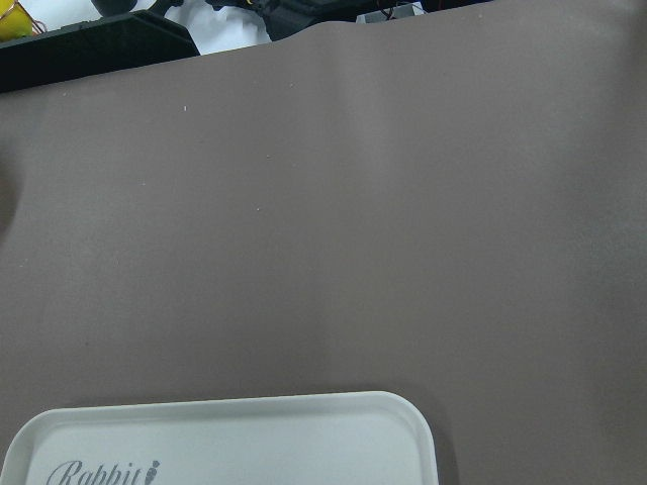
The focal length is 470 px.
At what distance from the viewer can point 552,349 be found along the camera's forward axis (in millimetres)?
314

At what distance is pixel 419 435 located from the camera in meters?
0.302

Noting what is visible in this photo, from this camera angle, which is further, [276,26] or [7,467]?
[276,26]

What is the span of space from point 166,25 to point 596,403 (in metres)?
0.521

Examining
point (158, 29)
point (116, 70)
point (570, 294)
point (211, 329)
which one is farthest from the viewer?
point (116, 70)

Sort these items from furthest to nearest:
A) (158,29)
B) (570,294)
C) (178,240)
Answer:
(158,29) > (178,240) > (570,294)

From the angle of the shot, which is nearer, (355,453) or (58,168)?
(355,453)

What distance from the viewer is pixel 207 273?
15.37 inches

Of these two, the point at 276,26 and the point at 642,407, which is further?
the point at 276,26

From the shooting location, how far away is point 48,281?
41.8cm

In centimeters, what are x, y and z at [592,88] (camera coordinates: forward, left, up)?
(39.9, -22.9, 13.4)

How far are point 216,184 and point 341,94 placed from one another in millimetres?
146

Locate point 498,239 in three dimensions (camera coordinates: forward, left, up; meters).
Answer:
(0.355, -0.132, 0.004)

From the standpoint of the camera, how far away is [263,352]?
351 millimetres

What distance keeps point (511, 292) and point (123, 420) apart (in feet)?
0.974

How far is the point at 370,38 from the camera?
0.476m

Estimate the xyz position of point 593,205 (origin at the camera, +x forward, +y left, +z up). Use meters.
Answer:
(0.352, -0.203, 0.030)

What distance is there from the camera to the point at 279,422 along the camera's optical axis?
0.325m

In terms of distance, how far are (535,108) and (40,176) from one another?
47.8cm

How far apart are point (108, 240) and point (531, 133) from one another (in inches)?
14.92

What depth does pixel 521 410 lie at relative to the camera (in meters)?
0.301

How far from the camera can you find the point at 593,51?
416 mm

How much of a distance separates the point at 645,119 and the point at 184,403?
0.420 meters
